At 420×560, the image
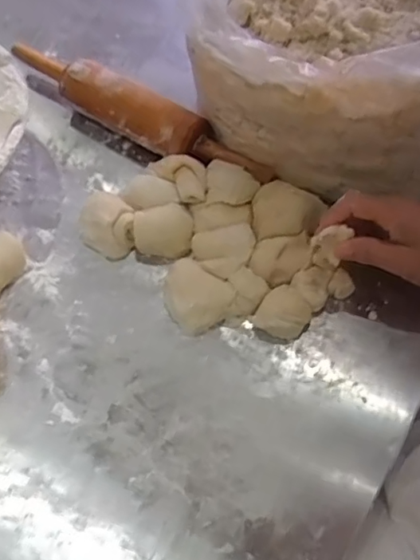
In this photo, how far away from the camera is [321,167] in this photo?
0.501 meters

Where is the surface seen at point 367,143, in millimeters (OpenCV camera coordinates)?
(134, -115, 451)

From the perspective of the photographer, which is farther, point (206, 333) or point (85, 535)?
point (206, 333)

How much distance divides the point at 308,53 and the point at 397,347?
0.264 meters

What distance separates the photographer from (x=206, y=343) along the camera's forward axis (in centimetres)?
49.1

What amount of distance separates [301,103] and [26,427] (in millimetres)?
349

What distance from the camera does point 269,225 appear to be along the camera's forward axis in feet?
1.652

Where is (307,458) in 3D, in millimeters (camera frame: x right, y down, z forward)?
(79, 143, 442)

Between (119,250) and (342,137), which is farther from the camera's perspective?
(119,250)

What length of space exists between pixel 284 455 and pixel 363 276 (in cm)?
17.6

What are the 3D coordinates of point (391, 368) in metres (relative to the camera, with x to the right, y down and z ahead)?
(0.159, 0.077, 0.471)

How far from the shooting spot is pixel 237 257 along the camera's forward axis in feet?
1.633

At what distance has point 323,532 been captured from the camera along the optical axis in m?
0.416

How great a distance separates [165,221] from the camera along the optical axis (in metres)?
0.529

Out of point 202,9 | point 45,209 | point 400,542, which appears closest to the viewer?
point 202,9

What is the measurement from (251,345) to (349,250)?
122mm

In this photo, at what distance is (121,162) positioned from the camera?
1.963 ft

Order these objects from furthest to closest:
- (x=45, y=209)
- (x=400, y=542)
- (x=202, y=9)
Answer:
(x=45, y=209), (x=400, y=542), (x=202, y=9)

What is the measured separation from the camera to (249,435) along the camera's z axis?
1.491ft

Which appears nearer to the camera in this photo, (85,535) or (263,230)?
(85,535)

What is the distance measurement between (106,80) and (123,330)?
0.266 meters

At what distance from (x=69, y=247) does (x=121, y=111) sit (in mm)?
151

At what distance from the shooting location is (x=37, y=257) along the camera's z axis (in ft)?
1.798
